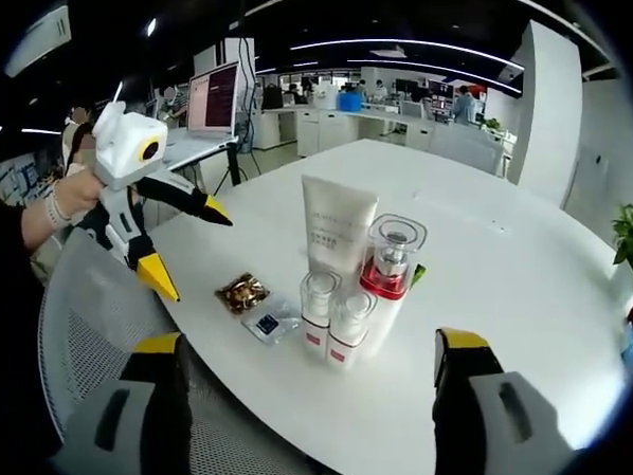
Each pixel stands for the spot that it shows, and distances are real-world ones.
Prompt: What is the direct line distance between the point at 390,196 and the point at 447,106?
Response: 423.3 centimeters

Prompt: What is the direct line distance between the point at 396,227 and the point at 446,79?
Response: 557.6 centimeters

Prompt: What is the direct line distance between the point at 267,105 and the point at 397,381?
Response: 369.9 centimeters

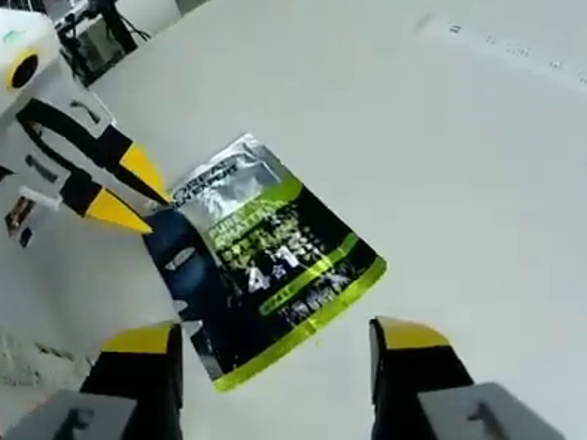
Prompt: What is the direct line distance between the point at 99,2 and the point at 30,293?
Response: 54.9 centimeters

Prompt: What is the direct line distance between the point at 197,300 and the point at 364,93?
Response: 20.8 centimeters

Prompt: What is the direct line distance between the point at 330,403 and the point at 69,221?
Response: 28.2 centimeters

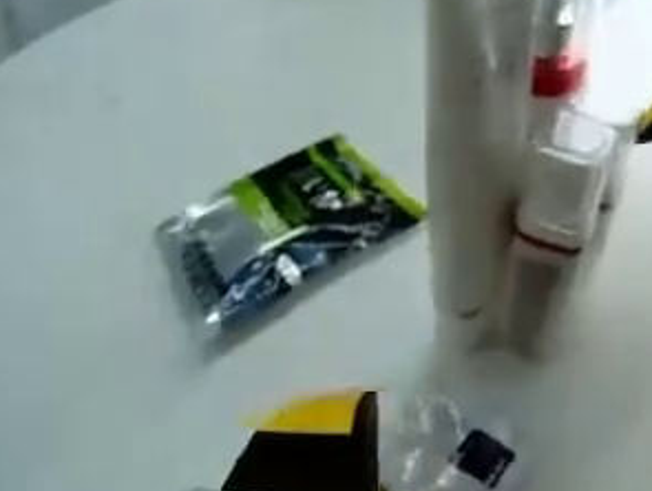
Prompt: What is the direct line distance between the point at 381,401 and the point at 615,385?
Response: 11.2 centimeters

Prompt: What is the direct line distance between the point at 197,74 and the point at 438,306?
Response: 40.8 centimeters

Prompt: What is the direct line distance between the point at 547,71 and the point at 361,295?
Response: 15.1 centimeters

